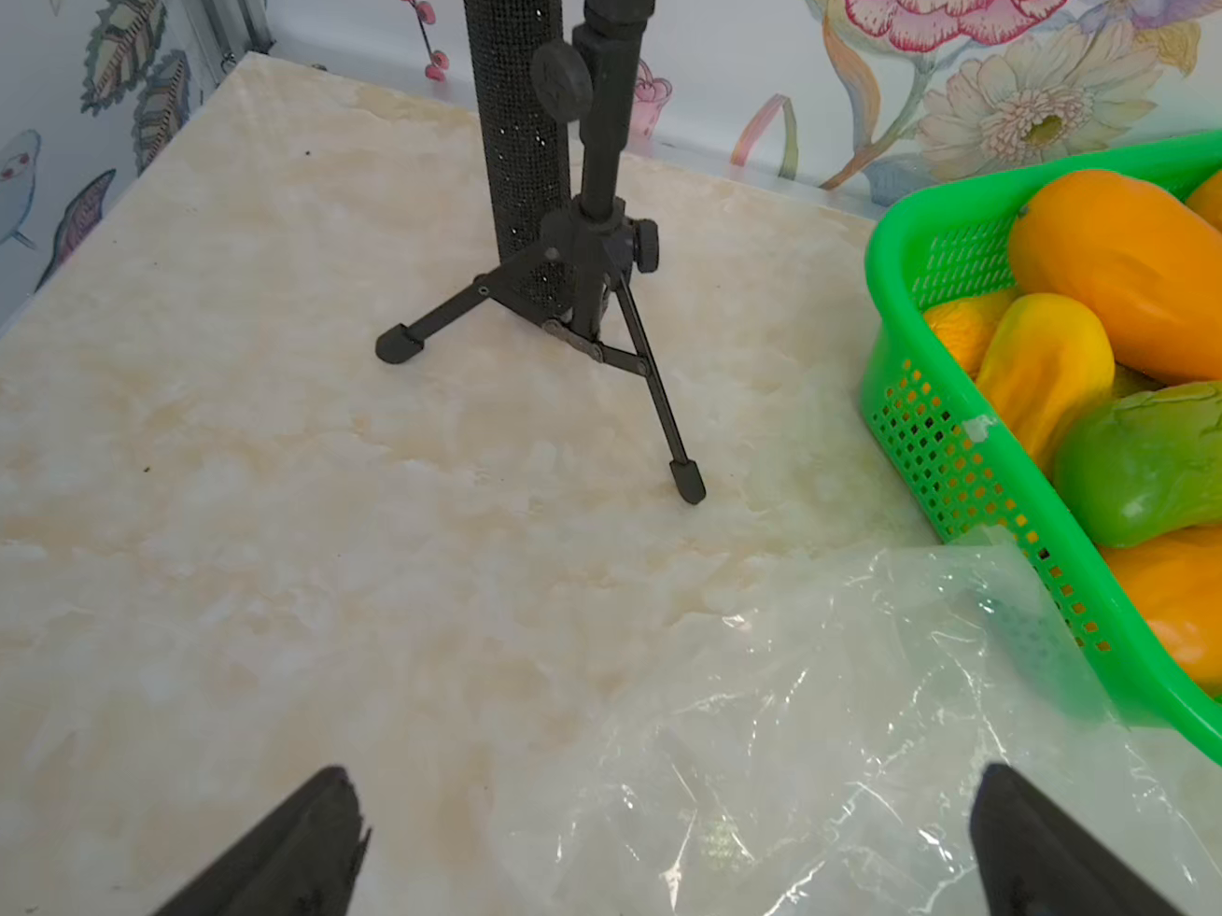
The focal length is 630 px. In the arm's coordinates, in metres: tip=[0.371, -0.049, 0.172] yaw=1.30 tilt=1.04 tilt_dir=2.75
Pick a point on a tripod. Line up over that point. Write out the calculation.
Tripod: at (586, 73)
Spot straight below the gripper: (579, 842)
Error right in the image ≈ -0.024 m
Error up in the image ≈ 0.195 m
Image right, in the arm's axes = (cos(yaw), sin(yaw)) = (cos(1.30), sin(1.30)) = (0.267, 0.964)
Image up, in the arm's axes = (-sin(yaw), cos(yaw)) = (-0.964, 0.267)
Move = error right × image right + error up × image up = -0.024 × (0.267, 0.964) + 0.195 × (-0.964, 0.267) = (-0.194, 0.029) m
New position = tip + move = (0.371, -0.049) + (-0.194, 0.029) = (0.177, -0.020) m
Length of the move = √((-0.194)² + 0.029²) = 0.196 m
Lined up already (within 0.02 m)? 0.196 ≥ 0.02, so no
